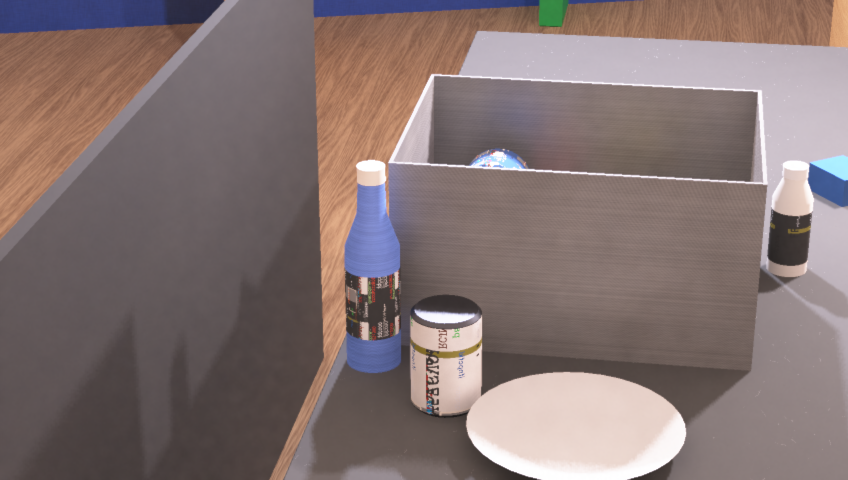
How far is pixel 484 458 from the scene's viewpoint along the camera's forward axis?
5.536 ft

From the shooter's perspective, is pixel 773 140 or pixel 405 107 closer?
pixel 773 140

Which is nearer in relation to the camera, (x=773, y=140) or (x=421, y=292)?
(x=421, y=292)

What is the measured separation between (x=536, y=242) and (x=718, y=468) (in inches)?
12.67

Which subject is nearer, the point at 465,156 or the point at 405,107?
the point at 465,156

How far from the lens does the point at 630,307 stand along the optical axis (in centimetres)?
184.4

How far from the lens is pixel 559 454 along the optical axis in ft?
5.533

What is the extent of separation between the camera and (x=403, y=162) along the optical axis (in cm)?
182.0

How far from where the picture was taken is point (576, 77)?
9.055 ft

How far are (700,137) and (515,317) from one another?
370 mm

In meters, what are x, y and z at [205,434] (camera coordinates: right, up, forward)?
(-0.321, -0.285, 2.489)

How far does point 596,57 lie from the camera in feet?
9.367

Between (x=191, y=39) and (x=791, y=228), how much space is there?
86.4cm

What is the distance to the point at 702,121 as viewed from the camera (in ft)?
6.742

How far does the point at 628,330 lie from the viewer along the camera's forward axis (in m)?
1.855

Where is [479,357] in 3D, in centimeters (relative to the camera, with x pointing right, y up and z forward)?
(5.7, -12.2, 175.4)

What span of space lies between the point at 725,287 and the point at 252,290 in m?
1.082
